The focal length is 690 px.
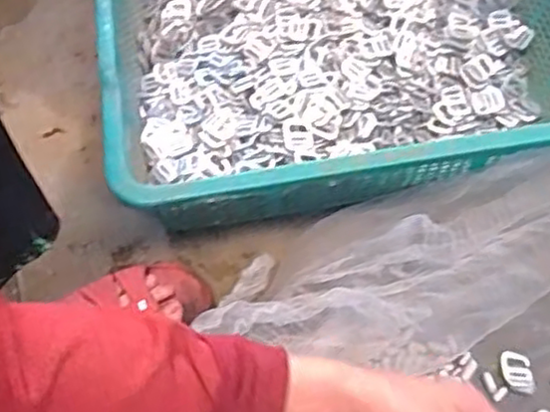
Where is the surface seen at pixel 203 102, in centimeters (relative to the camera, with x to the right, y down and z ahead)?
(-7.1, -10.5, 68.6)

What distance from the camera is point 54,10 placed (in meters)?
0.852

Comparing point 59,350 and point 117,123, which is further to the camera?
point 117,123

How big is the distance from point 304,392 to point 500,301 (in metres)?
0.253

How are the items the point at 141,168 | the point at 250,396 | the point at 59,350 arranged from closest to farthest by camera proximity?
the point at 59,350
the point at 250,396
the point at 141,168

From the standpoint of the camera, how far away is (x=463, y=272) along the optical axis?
59.5 cm

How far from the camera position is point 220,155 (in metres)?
0.647

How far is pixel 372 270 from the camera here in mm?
580

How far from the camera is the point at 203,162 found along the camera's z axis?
2.123ft

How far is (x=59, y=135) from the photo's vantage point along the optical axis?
2.455 ft

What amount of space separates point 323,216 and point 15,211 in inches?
12.43

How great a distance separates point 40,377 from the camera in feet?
1.105

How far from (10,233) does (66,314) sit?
13.5 cm

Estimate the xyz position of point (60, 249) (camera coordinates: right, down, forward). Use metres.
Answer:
(-0.212, 0.042, 0.683)

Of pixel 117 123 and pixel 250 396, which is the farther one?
pixel 117 123

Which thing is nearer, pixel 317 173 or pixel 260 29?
pixel 317 173

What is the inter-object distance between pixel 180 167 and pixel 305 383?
11.81 inches

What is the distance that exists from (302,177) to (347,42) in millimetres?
193

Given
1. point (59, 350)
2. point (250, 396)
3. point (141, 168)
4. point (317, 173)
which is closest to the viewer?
point (59, 350)

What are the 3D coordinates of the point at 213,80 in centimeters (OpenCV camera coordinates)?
(-6.2, -12.9, 69.4)

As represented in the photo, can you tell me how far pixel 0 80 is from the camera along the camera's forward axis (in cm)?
78.4

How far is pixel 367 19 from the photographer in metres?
0.714

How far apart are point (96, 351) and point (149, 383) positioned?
0.033m
